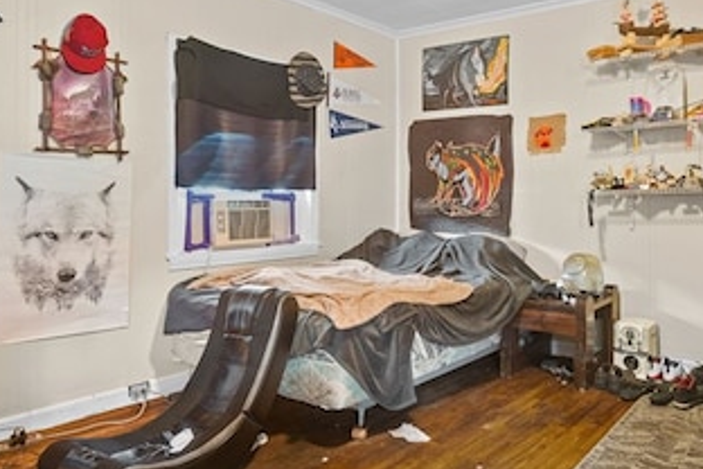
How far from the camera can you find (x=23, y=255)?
3360 mm

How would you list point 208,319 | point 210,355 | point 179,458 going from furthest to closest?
point 208,319
point 210,355
point 179,458

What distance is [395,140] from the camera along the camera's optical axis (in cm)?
508

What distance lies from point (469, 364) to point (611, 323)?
107 centimetres

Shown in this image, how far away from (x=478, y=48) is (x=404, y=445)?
318cm

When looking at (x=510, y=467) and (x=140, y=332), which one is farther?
(x=140, y=332)

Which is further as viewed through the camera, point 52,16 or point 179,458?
point 52,16

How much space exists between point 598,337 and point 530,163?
1.45m

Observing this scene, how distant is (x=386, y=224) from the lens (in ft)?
16.7

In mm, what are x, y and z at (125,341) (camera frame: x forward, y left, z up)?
(3692, 1218, -603)

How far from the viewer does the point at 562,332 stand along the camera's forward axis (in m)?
3.47

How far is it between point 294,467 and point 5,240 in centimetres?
187

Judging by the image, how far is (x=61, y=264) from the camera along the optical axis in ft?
11.4

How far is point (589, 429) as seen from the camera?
2.77 m

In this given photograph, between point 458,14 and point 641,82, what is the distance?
1649mm

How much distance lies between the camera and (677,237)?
3.44 metres

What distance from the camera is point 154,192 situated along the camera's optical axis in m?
3.77

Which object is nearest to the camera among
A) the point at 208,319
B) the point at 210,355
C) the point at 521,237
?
the point at 210,355

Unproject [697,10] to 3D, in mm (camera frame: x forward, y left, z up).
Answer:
(3237, -2340, 1524)

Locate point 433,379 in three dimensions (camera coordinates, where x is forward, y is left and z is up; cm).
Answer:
(380, -60, -98)

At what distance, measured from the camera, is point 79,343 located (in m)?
3.55

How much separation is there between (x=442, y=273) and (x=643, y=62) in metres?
2.11

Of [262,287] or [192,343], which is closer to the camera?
[262,287]
